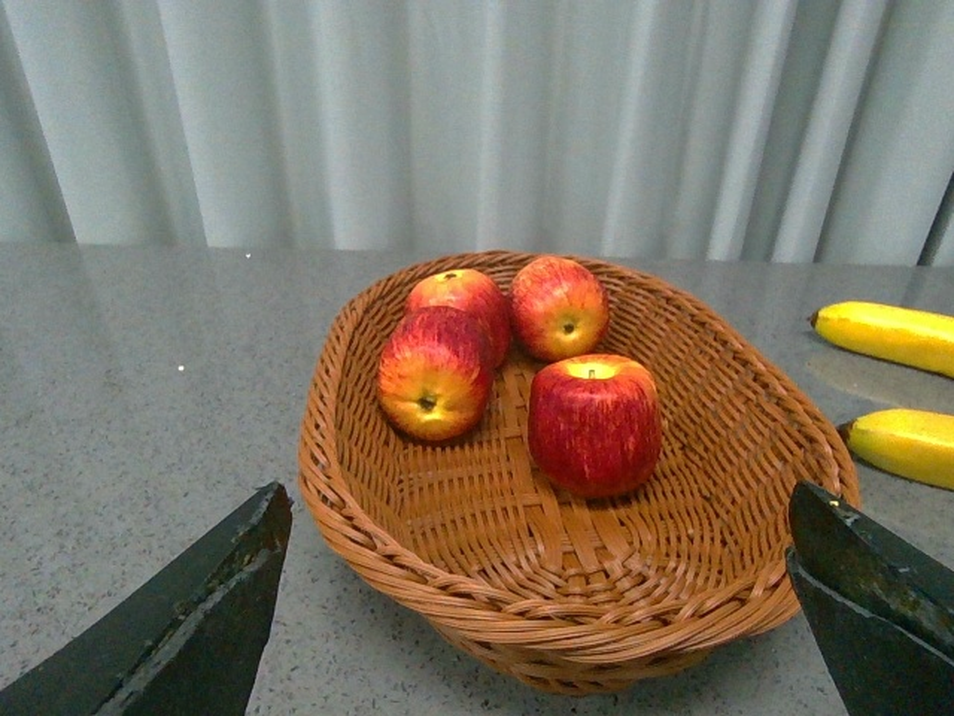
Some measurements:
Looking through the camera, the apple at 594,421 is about 267 millimetres away.
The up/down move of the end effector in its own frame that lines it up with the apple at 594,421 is 86 millimetres down.
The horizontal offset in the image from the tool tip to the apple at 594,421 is 44 millimetres right.
